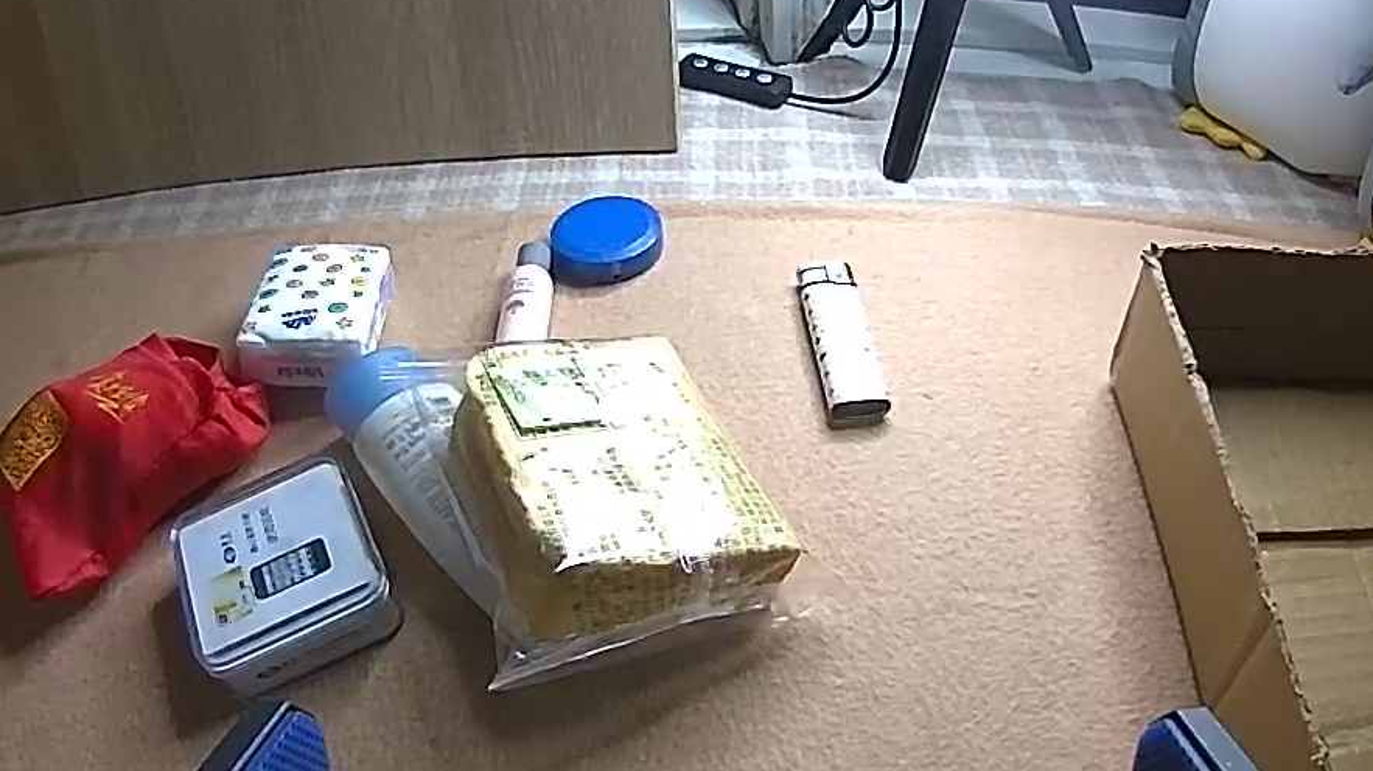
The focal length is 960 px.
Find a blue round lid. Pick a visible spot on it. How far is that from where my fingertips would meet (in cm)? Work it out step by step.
Where the fingertips would meet: at (733, 697), depth ≈ 12.9 cm
Blue round lid: at (610, 243), depth ≈ 41.2 cm
Forward = object depth - fingertip depth = 41.2 - 12.9 = 28.3 cm
Right of the fingertips ≈ -5.1 cm
Down from the fingertips ≈ -11.9 cm
Distance = sqrt(forward^2 + right^2 + down^2) = sqrt(28.3^2 + (-5.1)^2 + (-11.9)^2) = 31.1 cm
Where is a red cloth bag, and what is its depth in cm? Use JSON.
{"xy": [117, 453], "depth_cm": 30.2}
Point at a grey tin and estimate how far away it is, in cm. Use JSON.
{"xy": [283, 577], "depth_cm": 28.7}
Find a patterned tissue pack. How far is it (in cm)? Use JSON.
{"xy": [314, 313], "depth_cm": 35.5}
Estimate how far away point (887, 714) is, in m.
0.278
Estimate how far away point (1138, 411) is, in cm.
33.1
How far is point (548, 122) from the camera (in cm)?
47.6
